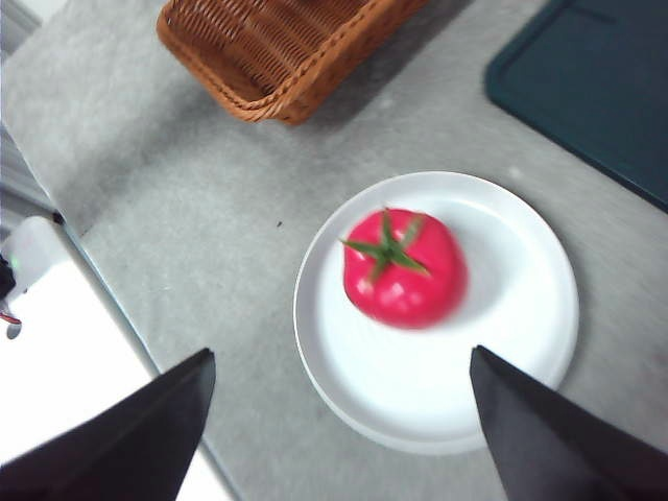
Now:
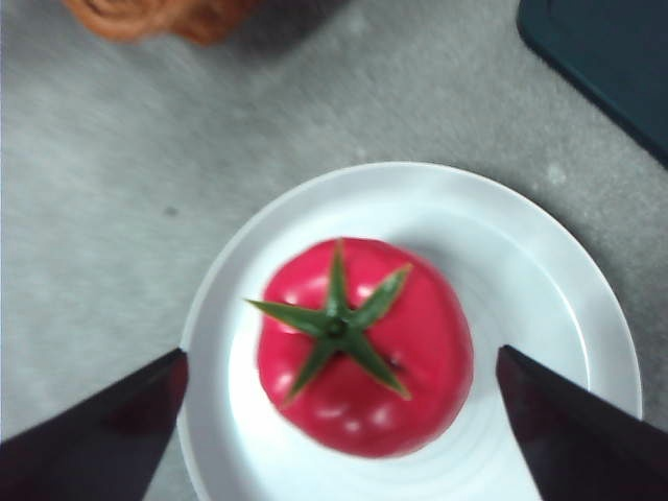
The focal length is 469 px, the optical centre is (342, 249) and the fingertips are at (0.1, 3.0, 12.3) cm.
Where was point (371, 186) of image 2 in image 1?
[402, 190]
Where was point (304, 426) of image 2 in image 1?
[373, 310]
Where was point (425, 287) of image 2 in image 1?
[435, 227]
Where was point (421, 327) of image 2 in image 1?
[434, 246]
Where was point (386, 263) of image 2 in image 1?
[412, 216]
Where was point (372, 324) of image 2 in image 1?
[408, 247]
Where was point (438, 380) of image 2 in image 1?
[446, 272]
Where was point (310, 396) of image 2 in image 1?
[376, 289]
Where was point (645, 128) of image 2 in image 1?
[569, 140]
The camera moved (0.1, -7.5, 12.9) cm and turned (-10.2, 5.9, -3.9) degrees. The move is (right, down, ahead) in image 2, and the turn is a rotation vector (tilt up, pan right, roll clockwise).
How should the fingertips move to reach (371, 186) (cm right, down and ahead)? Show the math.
In image 1: (402, 190)
Lens distortion: small
Corrected for the turn = (402, 190) rotated by (10.2, -5.9, 3.9) degrees = (362, 106)
Disparity in y = 106 - 186 = -80 px
Pixels from centre = 106 - 249 = -143 px
Depth = (focal length * move down - pixels from centre * move ahead) / disparity = (469 * (-7.5) - (-143) * 12.9) / (-80) = (-3517.5 - (-1844.7)) / (-80) = -1672.8 / (-80) = 20.9 cm
Right of the camera = (x - centre x) * depth / focal length = (371 - 342) * 20.9 / 469 = 1.3 cm
Down from the camera = (y - centre y) * depth / focal length = (186 - 249) * 20.9 / 469 = -2.8 cm
From the fingertips = (right, down, depth) - fingertips = (1.3, -2.8, 20.9) - (0.1, 3.0, 12.3) = (1.2, -5.8, 8.6) cm
Between the fingers? no
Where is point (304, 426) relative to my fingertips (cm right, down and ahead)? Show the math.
In image 1: (373, 310)
Lens distortion: small
Corrected for the turn = (373, 310) rotated by (10.2, -5.9, 3.9) degrees = (323, 226)
Disparity in y = 226 - 426 = -200 px
Pixels from centre = 226 - 249 = -23 px
Depth = (focal length * move down - pixels from centre * move ahead) / disparity = (469 * (-7.5) - (-23) * 12.9) / (-200) = (-3517.5 - (-296.7)) / (-200) = -3220.8 / (-200) = 16.1 cm
Right of the camera = (x - centre x) * depth / focal length = (304 - 342) * 16.1 / 469 = -1.3 cm
Down from the camera = (y - centre y) * depth / focal length = (426 - 249) * 16.1 / 469 = 6.1 cm
From the fingertips = (right, down, depth) - fingertips = (-1.3, 6.1, 16.1) - (0.1, 3.0, 12.3) = (-1.4, 3.1, 3.8) cm
Between the fingers? no
